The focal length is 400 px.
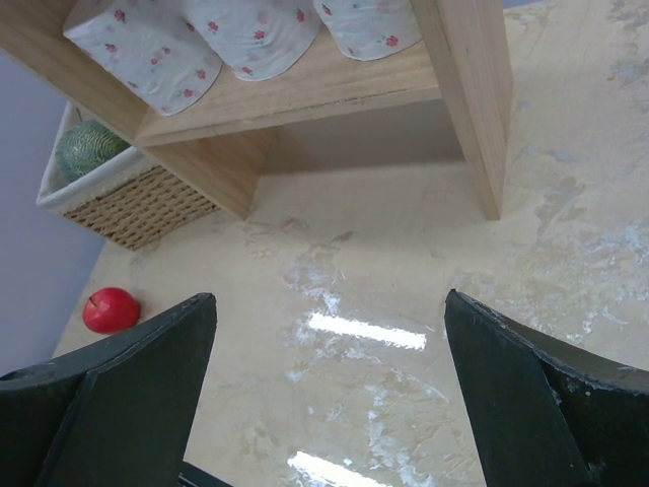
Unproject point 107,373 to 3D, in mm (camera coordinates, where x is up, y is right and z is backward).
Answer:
(-25, -45, -79)

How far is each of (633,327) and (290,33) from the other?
0.405 metres

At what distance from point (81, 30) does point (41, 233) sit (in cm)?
52.5

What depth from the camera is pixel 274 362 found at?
1.684ft

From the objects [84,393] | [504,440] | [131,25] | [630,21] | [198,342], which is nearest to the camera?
[84,393]

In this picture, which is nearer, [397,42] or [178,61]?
[397,42]

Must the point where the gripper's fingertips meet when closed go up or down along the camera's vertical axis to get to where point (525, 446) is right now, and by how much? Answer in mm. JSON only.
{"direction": "down", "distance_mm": 25}

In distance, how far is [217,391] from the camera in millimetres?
537

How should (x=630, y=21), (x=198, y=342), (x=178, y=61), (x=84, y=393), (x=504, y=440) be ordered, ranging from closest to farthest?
(x=84, y=393) → (x=504, y=440) → (x=198, y=342) → (x=178, y=61) → (x=630, y=21)

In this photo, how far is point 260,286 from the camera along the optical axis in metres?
0.576

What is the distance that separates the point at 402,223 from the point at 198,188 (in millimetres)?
289

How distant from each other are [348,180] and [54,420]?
0.532m

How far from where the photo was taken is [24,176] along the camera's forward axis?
0.715 meters

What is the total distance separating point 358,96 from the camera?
1.049 ft

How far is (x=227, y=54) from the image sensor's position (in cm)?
37.5

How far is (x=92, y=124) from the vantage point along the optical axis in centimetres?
59.5

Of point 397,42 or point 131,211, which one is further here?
point 131,211

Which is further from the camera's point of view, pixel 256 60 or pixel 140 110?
pixel 140 110

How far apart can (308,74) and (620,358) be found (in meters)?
0.375

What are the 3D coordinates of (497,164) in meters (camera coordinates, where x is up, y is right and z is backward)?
(0.089, 0.174, -0.419)

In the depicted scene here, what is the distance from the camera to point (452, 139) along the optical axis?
1.707ft

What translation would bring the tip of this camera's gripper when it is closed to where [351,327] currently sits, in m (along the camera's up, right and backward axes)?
(-0.075, 0.024, -0.332)

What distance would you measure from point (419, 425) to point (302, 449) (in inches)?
5.49

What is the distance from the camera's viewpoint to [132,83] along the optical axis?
0.414 metres

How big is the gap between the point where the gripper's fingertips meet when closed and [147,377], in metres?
0.070

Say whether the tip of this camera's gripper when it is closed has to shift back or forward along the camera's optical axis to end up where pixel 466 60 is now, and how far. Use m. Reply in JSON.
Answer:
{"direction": "forward", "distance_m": 0.140}

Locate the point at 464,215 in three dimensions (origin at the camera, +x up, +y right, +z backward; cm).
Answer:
(4.0, 15.6, -46.9)
